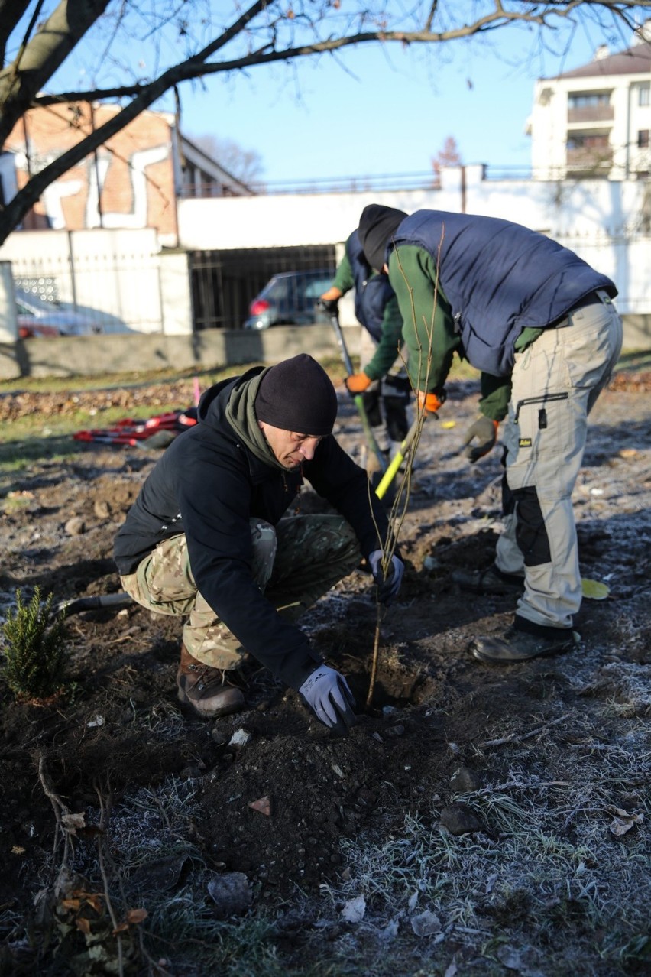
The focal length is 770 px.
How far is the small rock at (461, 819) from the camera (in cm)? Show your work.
Endpoints: (439, 821), (482, 822)
Actual size ~ 12.1 cm
Size in pixels = sqrt((482 - 439)**2 + (822 - 821)**2) = 43 px
Distance from the camera = focal length * actual size / size in pixels = 770 * 12.1 / 43 = 216.7 cm
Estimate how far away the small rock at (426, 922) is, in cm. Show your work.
Endpoints: (412, 928), (439, 919)
Actual size ~ 7.1 cm
Size in pixels = sqrt((439 - 412)**2 + (928 - 919)**2) = 28 px
Distance from the camera = focal length * actual size / size in pixels = 770 * 7.1 / 28 = 195.2 cm
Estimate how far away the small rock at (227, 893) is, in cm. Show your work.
Endpoints: (208, 893), (252, 893)
Actual size ~ 11.3 cm
Size in pixels = 252 - 208 = 44 px
Distance from the camera = focal length * actual size / size in pixels = 770 * 11.3 / 44 = 197.8 cm
